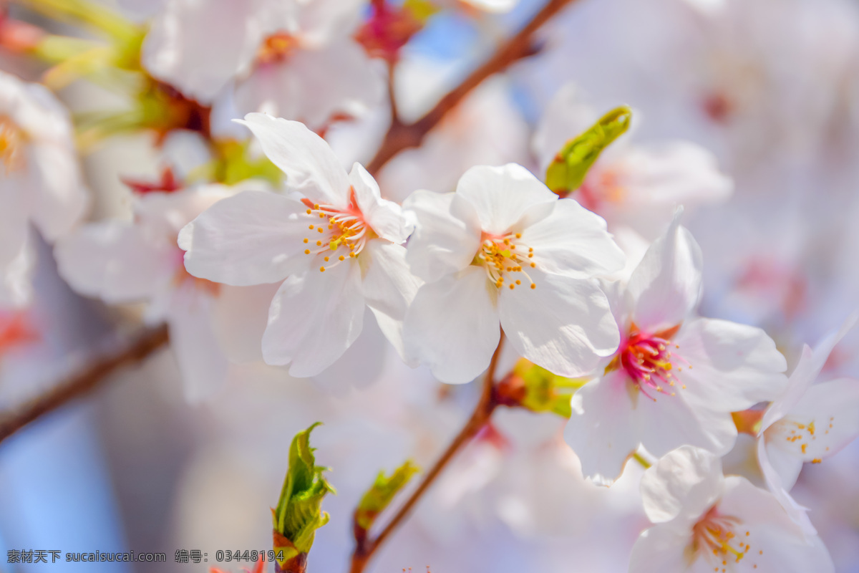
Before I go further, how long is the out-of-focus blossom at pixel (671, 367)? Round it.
Probably 4 cm.

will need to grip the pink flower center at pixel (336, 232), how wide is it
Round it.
Approximately 1 cm.

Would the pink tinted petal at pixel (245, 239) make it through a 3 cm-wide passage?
yes

